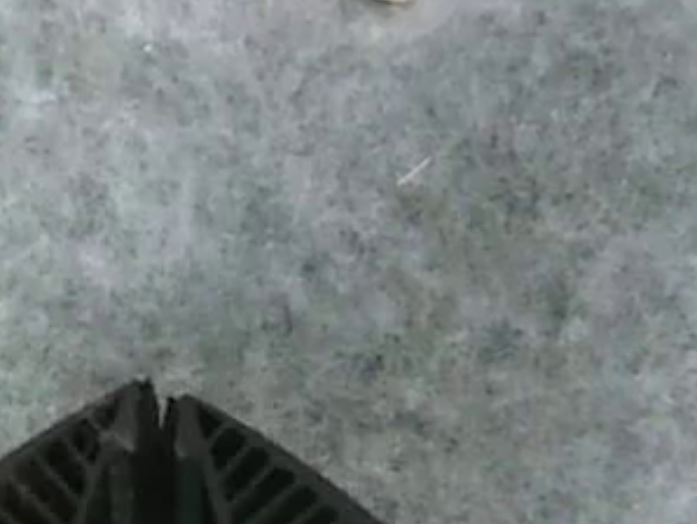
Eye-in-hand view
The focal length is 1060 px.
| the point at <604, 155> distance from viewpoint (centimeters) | 14.8 |
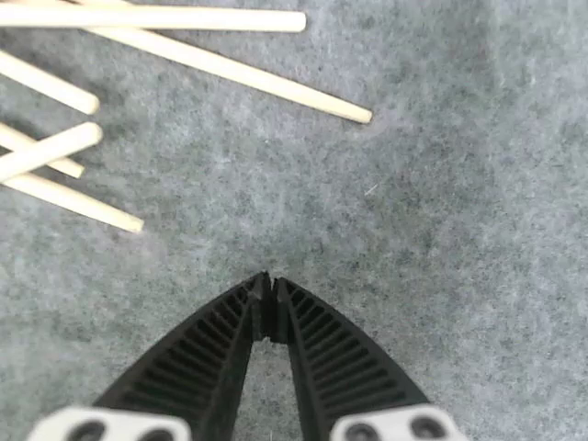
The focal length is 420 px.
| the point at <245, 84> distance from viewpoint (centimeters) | 12.7 |
